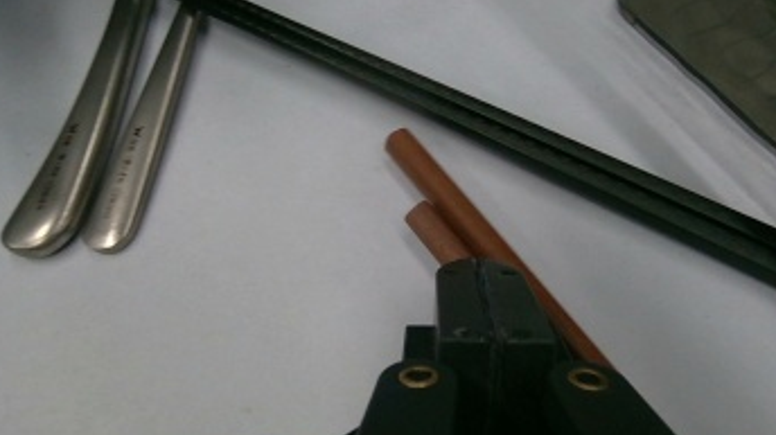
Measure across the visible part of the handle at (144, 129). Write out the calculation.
Real size ≈ 1.2 cm
Endpoints: (128, 124), (165, 136)
Size in pixels = √((165 - 128)² + (136 - 124)²) = 39 px
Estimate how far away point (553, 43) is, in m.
0.15
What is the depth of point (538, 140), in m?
0.13
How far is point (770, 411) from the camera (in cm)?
10.1
